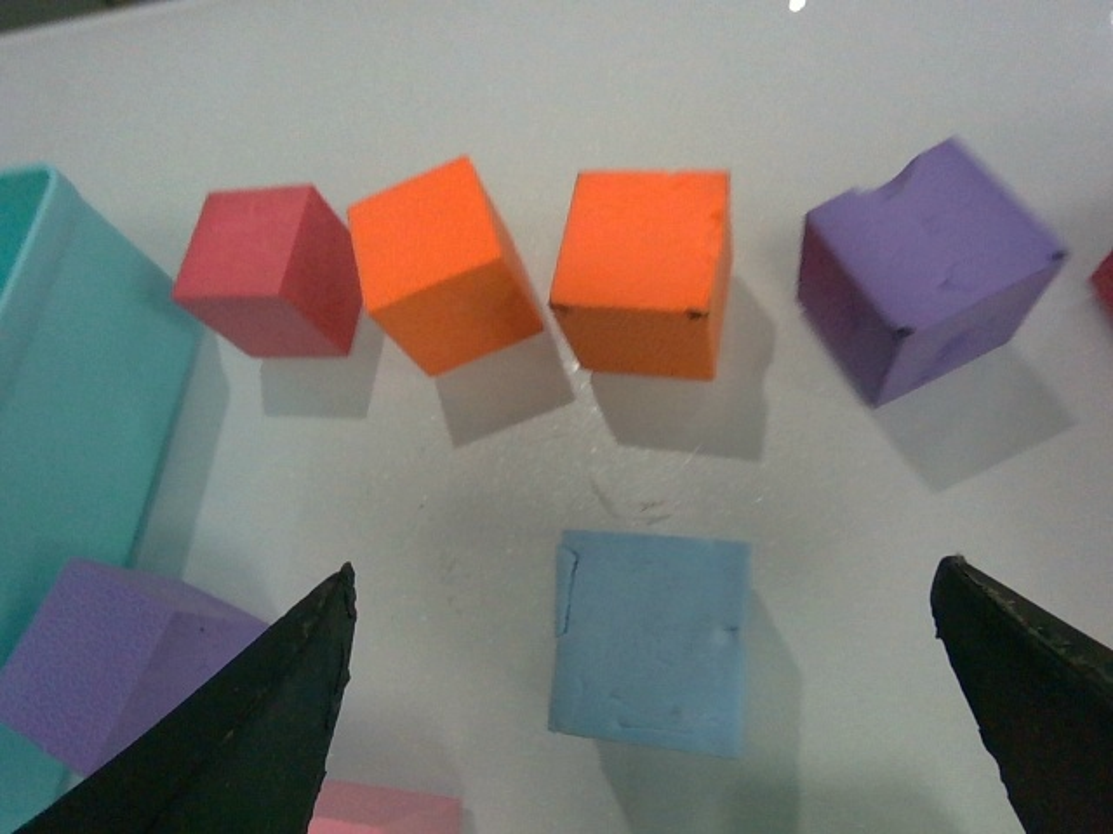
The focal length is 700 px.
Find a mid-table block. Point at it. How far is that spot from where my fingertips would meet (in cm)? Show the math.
Where the fingertips would meet: at (611, 580), depth: about 10.0 cm
Mid-table block: at (653, 642), depth: about 20.4 cm
Ahead = object depth - fingertip depth = 20.4 - 10.0 = 10.4 cm
Right of the fingertips: about 2.0 cm
Down from the fingertips: about 4.1 cm
Distance = sqrt(ahead^2 + right^2 + down^2) = sqrt(10.4^2 + 2.0^2 + 4.1^2) = 11.4 cm
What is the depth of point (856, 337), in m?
0.256
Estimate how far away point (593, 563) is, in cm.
21.8
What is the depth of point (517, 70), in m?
0.403
